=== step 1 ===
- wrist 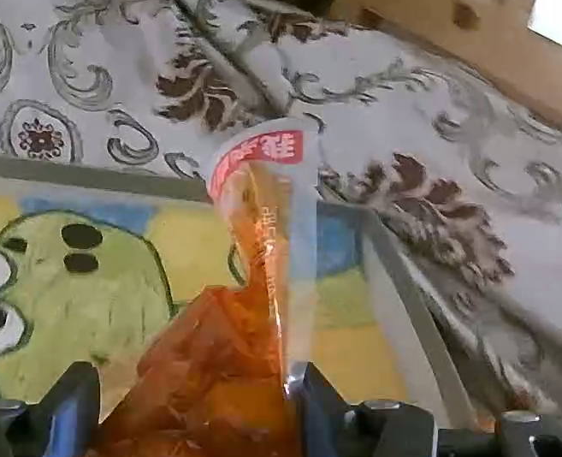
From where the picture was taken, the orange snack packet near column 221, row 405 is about 129 mm away.
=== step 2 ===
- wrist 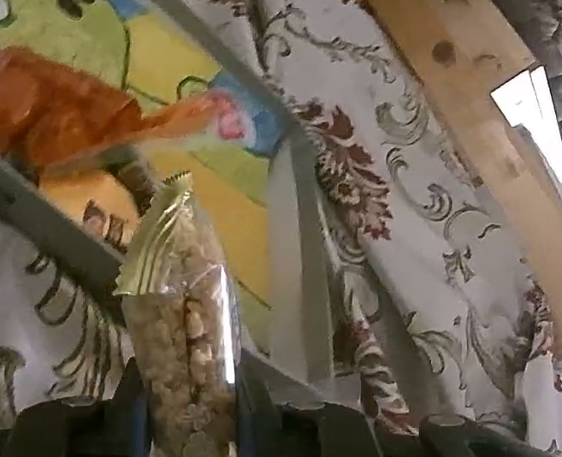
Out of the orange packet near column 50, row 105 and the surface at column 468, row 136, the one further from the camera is the surface at column 468, row 136.
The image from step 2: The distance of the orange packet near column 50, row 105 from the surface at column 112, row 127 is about 28 mm.
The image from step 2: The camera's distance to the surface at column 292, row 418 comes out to 106 mm.
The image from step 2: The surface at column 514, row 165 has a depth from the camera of 587 mm.
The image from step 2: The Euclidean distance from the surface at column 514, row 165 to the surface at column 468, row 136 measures 55 mm.
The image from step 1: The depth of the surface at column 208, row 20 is 613 mm.
